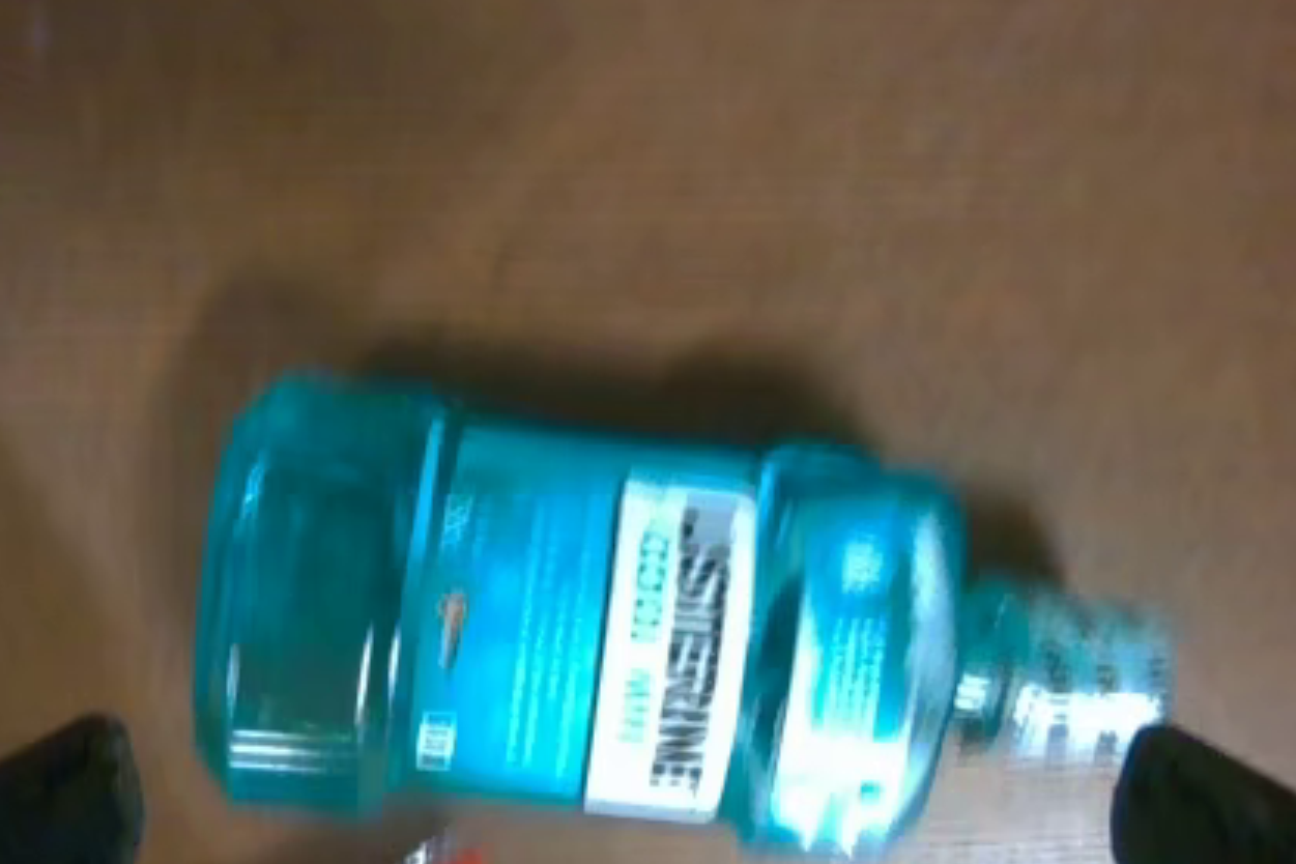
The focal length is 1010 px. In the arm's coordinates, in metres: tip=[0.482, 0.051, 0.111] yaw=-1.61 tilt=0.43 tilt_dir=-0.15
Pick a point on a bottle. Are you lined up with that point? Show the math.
Bottle: pixel (601, 623)
Spot straight below the gripper: (600, 609)
Error right in the image ≈ 0.000 m
Error up in the image ≈ -0.002 m
Image right, in the arm's axes = (cos(yaw), sin(yaw)) = (cos(-1.61), sin(-1.61)) = (-0.039, -0.999)
Image up, in the arm's axes = (-sin(yaw), cos(yaw)) = (0.999, -0.039)
Move = error right × image right + error up × image up = 0.000 × (-0.039, -0.999) + (-0.002) × (0.999, -0.039) = (-0.002, 0.000) m
New position = tip + move = (0.482, 0.051) + (-0.002, 0.000) = (0.480, 0.051) m
Distance to move = √((-0.002)² + 0.000²) = 0.002 m
Lined up (within 0.02 m)? 0.002 < 0.02, so yes
